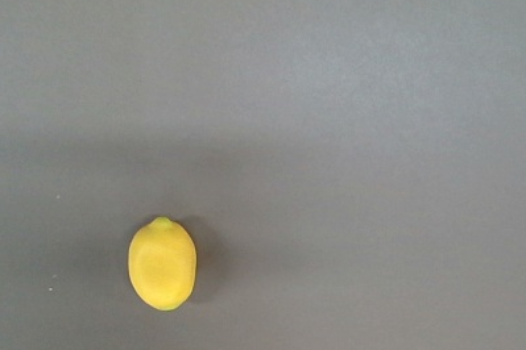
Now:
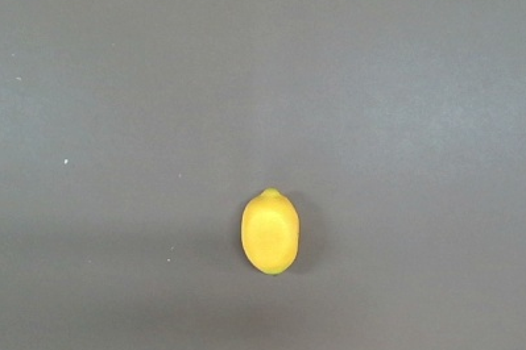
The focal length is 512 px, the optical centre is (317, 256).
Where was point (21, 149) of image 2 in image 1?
out of view
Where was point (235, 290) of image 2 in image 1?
[129, 320]
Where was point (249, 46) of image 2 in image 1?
[132, 47]
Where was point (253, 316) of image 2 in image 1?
[151, 347]
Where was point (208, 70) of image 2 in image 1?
[84, 73]
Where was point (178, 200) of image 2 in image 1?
[57, 223]
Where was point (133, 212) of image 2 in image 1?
[4, 236]
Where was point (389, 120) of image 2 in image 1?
[296, 138]
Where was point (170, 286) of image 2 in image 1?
[54, 316]
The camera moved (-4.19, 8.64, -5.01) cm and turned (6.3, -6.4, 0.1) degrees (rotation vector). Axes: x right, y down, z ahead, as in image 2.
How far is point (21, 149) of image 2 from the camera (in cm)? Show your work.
Same point in image 1: out of view, so can't triangulate
Estimated depth ~ 57.2 cm
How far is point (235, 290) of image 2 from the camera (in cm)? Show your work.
Same point in image 1: (129, 320)
Lens distortion: small
Without the rotation = (129, 320) rotated by (-6.3, 6.4, -0.1) degrees = (189, 375)
Shift in y = 375 - 290 = 85 px
Pixels from centre = 375 - 256 = 119 px
Depth = (focal length * move down - pixels from centre * move ahead) / shift = (512 * 8.64 - 119 * (-5.01)) / 85 = (4423.68 - (-596.19)) / 85 = 5019.87 / 85 = 59.1 cm
